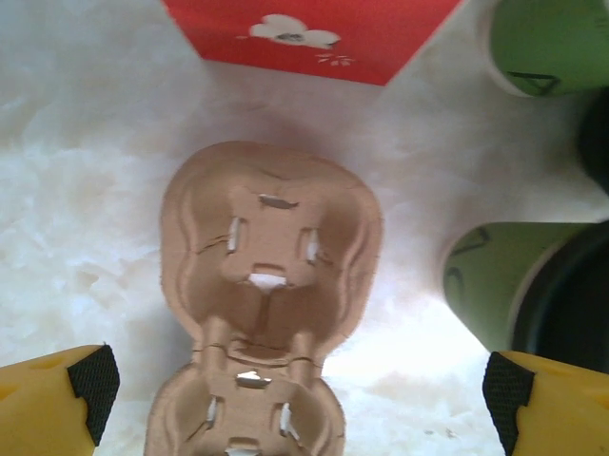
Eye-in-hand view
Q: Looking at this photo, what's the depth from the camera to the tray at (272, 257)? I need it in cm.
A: 22.5 cm
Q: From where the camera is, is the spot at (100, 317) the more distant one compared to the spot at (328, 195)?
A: yes
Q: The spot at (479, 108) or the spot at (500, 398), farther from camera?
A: the spot at (479, 108)
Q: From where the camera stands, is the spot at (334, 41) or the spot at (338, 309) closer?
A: the spot at (334, 41)
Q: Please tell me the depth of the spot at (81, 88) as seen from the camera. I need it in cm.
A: 21.2 cm
